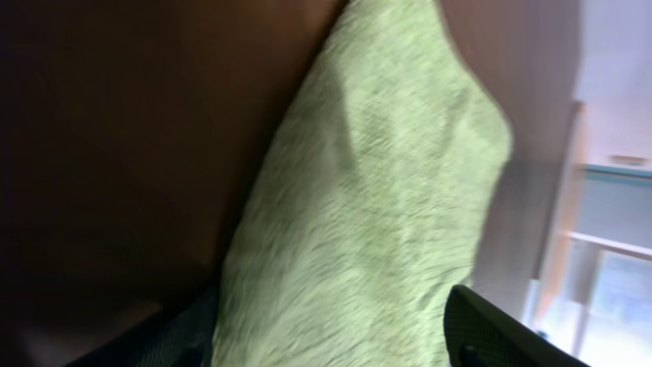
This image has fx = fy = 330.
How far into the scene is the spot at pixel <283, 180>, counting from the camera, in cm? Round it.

11 centimeters

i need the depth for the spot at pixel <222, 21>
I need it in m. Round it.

0.09 meters

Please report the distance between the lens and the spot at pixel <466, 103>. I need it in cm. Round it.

23 centimeters

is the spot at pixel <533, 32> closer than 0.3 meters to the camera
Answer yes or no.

No

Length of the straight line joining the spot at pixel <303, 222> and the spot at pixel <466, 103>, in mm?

171 millimeters

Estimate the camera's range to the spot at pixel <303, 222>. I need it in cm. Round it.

12 centimeters

